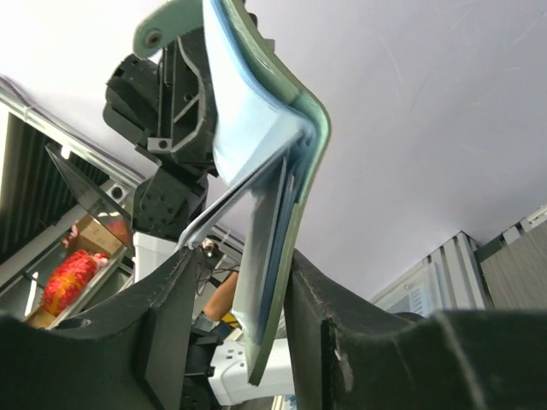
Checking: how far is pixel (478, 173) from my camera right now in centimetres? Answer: 60.6 cm
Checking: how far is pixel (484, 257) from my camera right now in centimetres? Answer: 60.1 cm
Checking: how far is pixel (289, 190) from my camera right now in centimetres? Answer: 11.1 cm
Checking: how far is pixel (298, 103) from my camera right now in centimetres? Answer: 10.7 cm
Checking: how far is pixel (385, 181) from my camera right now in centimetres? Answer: 64.9 cm
